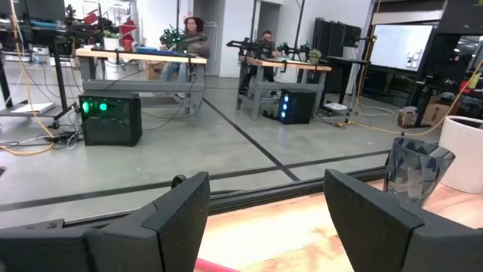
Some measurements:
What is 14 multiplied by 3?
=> 42
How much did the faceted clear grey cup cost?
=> The photo can't show what the cup cost, so I can't tell.
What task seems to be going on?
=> Operating or testing a robot gripper at a table
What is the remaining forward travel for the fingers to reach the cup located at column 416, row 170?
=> 260 mm
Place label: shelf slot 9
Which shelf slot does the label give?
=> Slot 9
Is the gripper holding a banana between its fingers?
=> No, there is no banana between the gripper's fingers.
